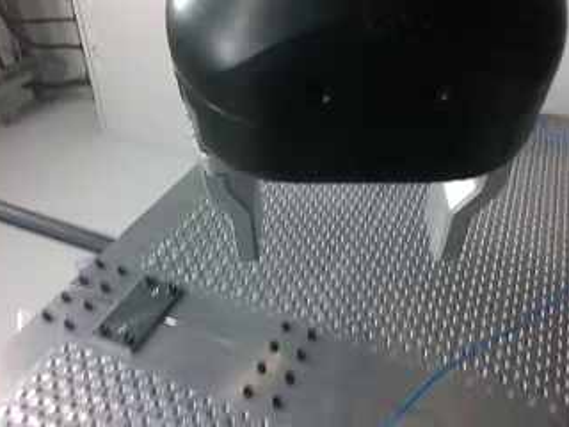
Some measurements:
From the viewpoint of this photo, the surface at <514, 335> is 580 millimeters away.
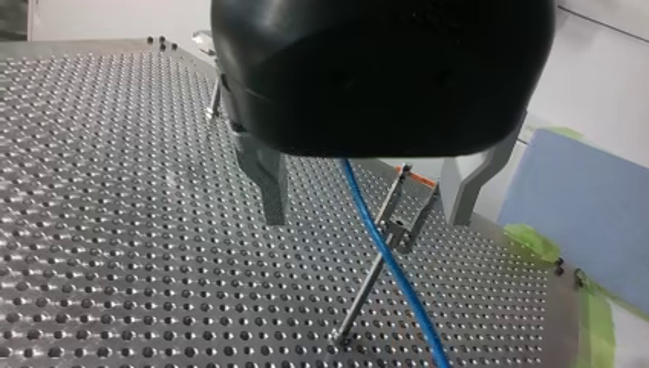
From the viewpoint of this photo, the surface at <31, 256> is 354 millimeters away.
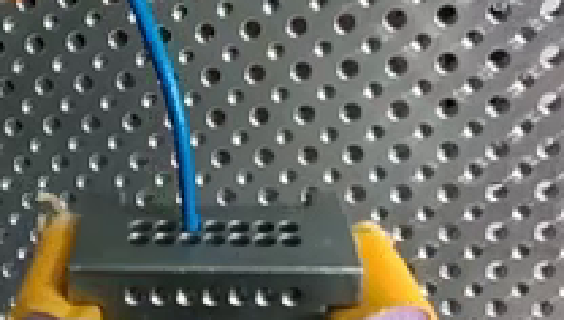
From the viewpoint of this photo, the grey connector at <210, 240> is 118 millimeters away.
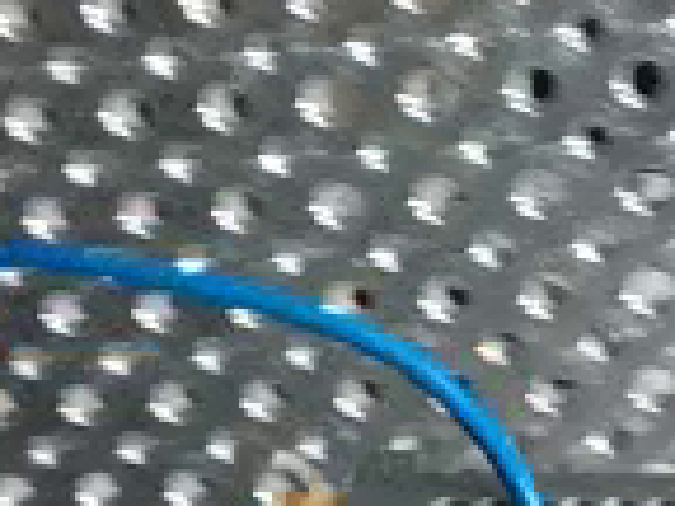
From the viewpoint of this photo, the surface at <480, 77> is 263 millimeters away.
